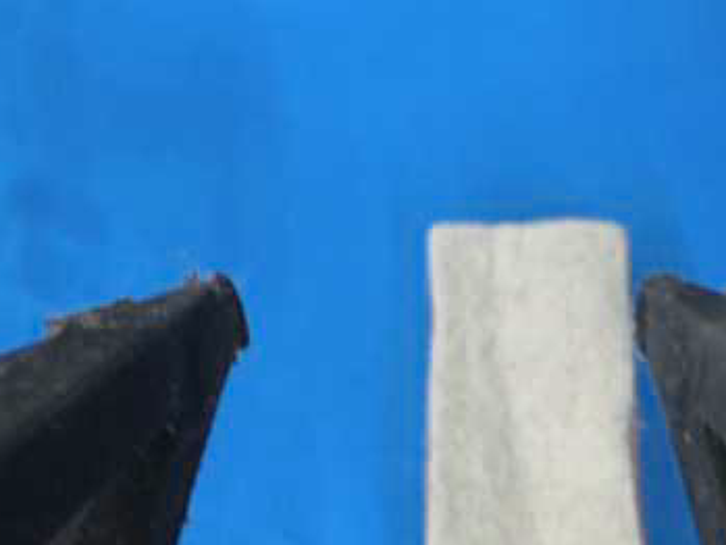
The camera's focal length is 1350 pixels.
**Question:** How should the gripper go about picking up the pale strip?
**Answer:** Center the strip between the two fingers first, then close gently on its sides.

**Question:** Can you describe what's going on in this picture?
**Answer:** Two dark, worn gripper fingers reach in from the lower left and lower right over a bright blue surface. Between them is a pale, off-white rectangular strip that runs off the bottom of the frame and sits close to the right finger.

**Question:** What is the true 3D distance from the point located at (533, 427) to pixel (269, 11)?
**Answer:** approximately 17.6 cm

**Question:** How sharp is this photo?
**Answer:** Fairly soft and low-resolution

